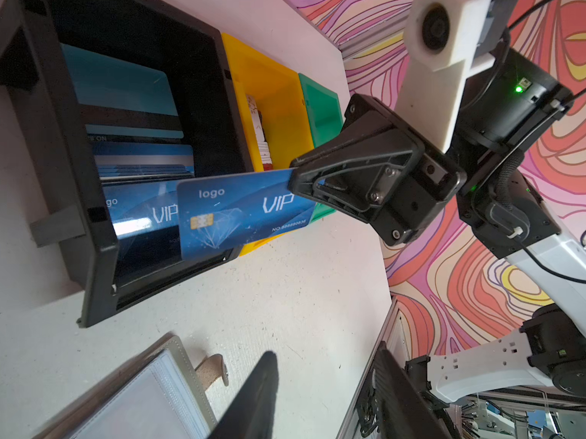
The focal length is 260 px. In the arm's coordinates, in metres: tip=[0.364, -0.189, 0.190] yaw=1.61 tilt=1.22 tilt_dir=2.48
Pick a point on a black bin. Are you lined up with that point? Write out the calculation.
Black bin: pixel (76, 194)
Going straight down, the gripper lands at: (98, 347)
Offset right in the image ≈ -0.054 m
Offset up in the image ≈ 0.067 m
Image right, in the arm's axes = (cos(yaw), sin(yaw)) = (cos(1.61), sin(1.61)) = (-0.039, 0.999)
Image up, in the arm's axes = (-sin(yaw), cos(yaw)) = (-0.999, -0.039)
Move = offset right × image right + offset up × image up = -0.054 × (-0.039, 0.999) + 0.067 × (-0.999, -0.039) = (-0.065, -0.057) m
Goal = tip + move = (0.364, -0.189) + (-0.065, -0.057) = (0.299, -0.246) m
Distance to move = √((-0.065)² + (-0.057)²) = 0.086 m
Lined up (within 0.02 m)? 0.086 ≥ 0.02, so no
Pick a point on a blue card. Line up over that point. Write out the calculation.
Blue card: pixel (243, 211)
Going straight down, the gripper lands at: (98, 347)
Offset right in the image ≈ -0.001 m
Offset up in the image ≈ 0.067 m
Image right, in the arm's axes = (cos(yaw), sin(yaw)) = (cos(1.61), sin(1.61)) = (-0.039, 0.999)
Image up, in the arm's axes = (-sin(yaw), cos(yaw)) = (-0.999, -0.039)
Move = offset right × image right + offset up × image up = -0.001 × (-0.039, 0.999) + 0.067 × (-0.999, -0.039) = (-0.067, -0.004) m
Goal = tip + move = (0.364, -0.189) + (-0.067, -0.004) = (0.297, -0.193) m
Distance to move = √((-0.067)² + (-0.004)²) = 0.067 m
Lined up to begin with (within 0.02 m)? 0.067 ≥ 0.02, so no
